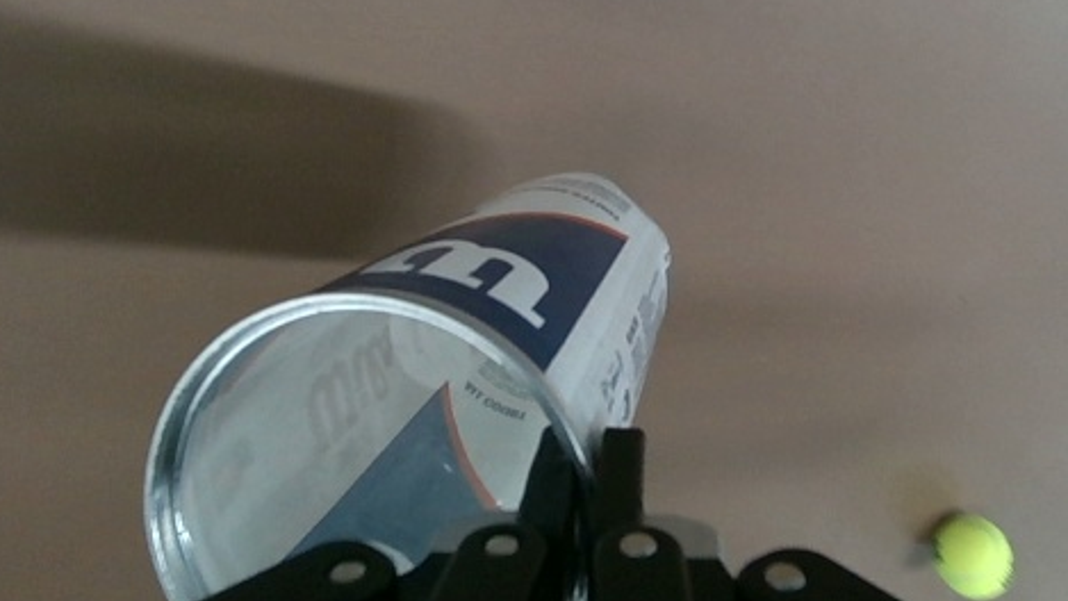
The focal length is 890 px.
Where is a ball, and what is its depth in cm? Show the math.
Position in the image: (971, 547)
Edges: (972, 515), (972, 599)
Size in the image = 599 - 515 = 84 px
Actual size ≈ 7.3 cm
Distance from the camera = focal length · actual size / size in the image = 890 · 7.3 / 84 = 77.3 cm
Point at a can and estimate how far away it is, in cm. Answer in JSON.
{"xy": [379, 408], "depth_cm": 19.5}
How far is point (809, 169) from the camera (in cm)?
50.6
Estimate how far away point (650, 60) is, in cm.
41.8
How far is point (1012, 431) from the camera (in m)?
0.789
